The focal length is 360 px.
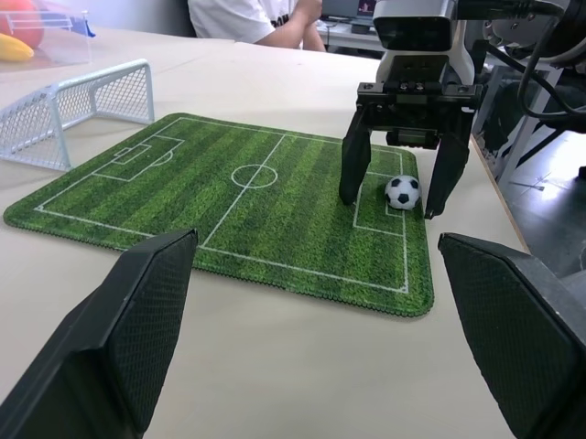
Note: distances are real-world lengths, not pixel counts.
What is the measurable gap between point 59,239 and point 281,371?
0.466 ft

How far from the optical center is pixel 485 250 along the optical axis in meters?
0.078

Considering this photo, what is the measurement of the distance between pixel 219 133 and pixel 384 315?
0.758 feet

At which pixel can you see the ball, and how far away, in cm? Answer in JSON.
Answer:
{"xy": [401, 191], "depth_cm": 23.4}

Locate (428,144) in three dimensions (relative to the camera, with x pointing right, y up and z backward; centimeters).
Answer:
(9.0, 5.0, -23.8)

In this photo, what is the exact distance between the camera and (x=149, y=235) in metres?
0.197

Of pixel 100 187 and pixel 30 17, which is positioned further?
pixel 30 17

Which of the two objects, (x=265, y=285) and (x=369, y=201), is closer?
(x=265, y=285)

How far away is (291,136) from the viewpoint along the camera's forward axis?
331 millimetres

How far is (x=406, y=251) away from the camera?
7.83 inches

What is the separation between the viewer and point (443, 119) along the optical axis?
22.4 cm

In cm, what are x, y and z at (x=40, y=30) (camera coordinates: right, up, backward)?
(-34.8, 26.4, -49.6)

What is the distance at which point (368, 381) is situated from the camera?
13.5 cm

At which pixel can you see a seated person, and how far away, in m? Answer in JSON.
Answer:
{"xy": [257, 18], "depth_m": 1.125}

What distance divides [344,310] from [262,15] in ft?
3.892

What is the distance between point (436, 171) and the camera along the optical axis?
0.681 ft

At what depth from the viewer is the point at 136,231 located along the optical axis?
19.9cm

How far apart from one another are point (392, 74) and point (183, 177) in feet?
0.515

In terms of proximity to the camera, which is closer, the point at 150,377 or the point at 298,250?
the point at 150,377
